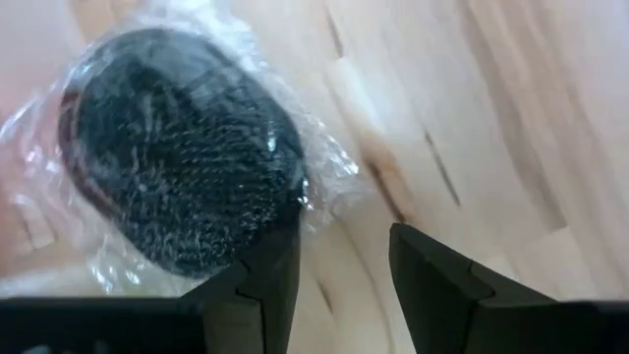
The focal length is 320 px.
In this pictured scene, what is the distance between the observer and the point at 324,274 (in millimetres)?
117

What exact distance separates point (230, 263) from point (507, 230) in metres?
0.10

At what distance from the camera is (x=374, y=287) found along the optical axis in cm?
11.5

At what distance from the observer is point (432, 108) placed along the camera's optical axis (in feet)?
0.36

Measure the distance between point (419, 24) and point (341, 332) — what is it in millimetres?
114

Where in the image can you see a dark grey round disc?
(182, 147)

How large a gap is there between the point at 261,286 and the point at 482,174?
0.284 feet

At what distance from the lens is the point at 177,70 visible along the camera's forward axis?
0.11m

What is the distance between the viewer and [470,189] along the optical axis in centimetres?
11.1

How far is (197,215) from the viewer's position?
11.5cm

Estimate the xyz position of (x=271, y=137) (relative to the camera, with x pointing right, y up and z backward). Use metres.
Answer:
(-0.015, 0.014, -0.111)

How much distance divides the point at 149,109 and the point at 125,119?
1.0 cm

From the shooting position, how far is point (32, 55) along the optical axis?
0.12m

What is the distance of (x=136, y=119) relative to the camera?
4.47 inches

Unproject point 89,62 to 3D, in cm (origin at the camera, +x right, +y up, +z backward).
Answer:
(-8.4, 4.4, -11.8)
